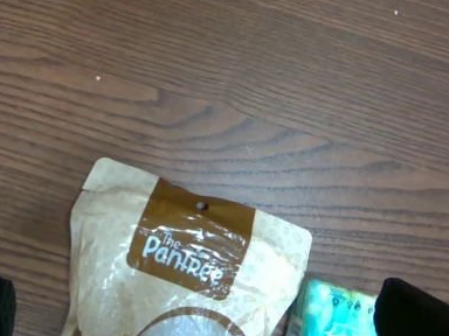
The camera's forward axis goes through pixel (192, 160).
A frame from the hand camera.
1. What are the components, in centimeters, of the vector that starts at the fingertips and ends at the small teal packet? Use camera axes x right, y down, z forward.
(8.5, 6.7, 13.5)
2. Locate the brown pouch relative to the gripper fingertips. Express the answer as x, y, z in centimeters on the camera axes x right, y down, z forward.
(-1.1, 3.9, 13.1)
